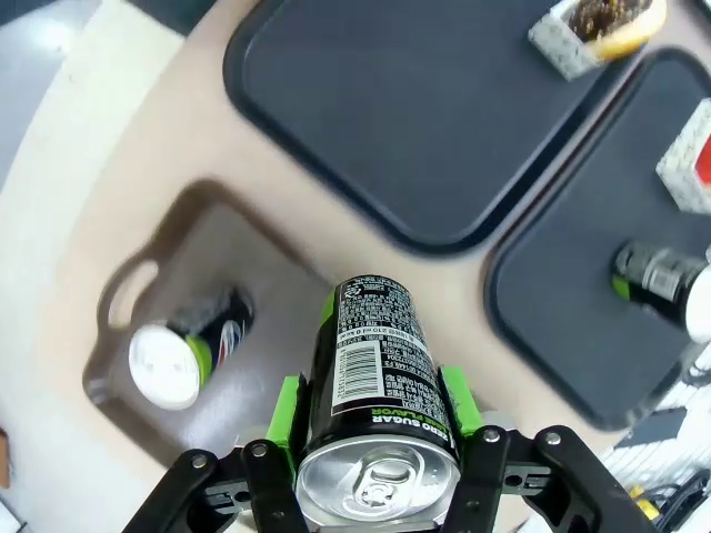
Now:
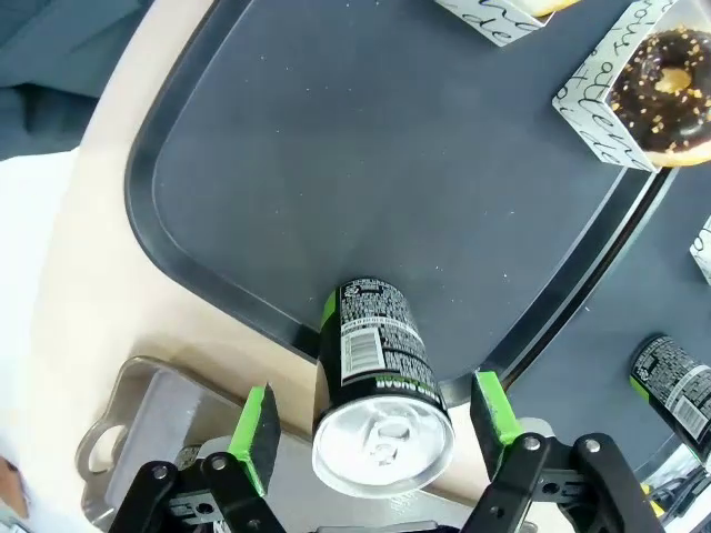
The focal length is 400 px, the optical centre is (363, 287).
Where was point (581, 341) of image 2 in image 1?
[561, 227]
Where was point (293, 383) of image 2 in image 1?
[313, 225]
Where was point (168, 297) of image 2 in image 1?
[228, 138]
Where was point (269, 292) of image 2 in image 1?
[309, 139]
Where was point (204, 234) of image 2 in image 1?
[270, 91]
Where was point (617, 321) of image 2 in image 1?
[593, 216]
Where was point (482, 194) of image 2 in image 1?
[475, 86]
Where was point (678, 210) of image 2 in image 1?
[640, 131]
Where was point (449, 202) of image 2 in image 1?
[450, 88]
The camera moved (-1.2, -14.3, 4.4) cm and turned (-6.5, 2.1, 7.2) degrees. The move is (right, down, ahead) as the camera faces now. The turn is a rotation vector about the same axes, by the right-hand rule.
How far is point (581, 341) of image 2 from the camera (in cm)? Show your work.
Same point in image 1: (561, 227)
Lens distortion: too large to triangulate
Estimated depth ≈ 25.8 cm
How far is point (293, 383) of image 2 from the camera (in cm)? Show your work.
Same point in image 1: (313, 225)
Lens distortion: small
Corrected for the turn = (313, 225) rotated by (6.5, -2.1, -7.2) degrees = (286, 185)
Parallax in y = 185 − 383 = -198 px
Pixels from centre = 185 − 287 = -102 px
Depth = (focal length × move down − pixels from centre × move ahead) ÷ parallax = (400 × (-14.3) − (-102) × 4.4) ÷ (-198) = (-5720 − (-448.8)) ÷ (-198) = -5271.2 ÷ (-198) = 26.6 cm
